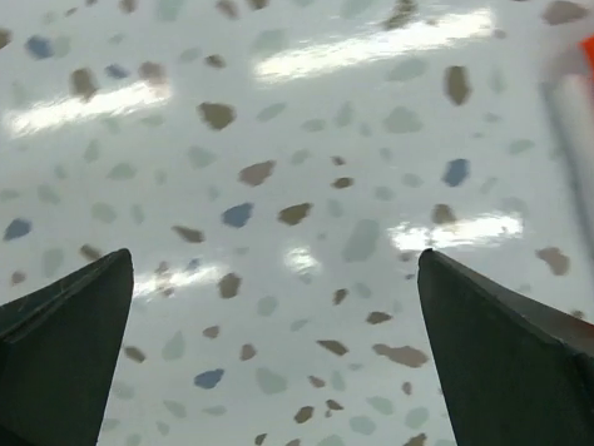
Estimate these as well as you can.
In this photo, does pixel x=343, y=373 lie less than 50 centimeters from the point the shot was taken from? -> yep
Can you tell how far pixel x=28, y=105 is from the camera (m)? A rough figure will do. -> 0.27
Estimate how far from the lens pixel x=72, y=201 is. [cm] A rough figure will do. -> 28
